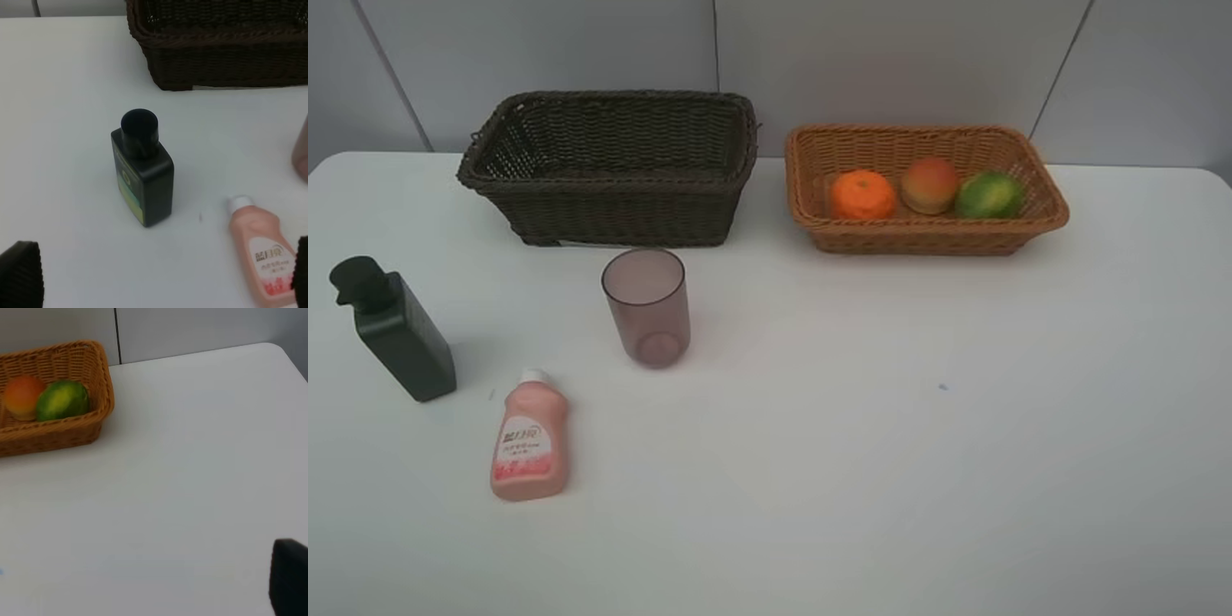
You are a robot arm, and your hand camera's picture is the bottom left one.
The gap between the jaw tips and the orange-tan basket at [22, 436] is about 380 millimetres.
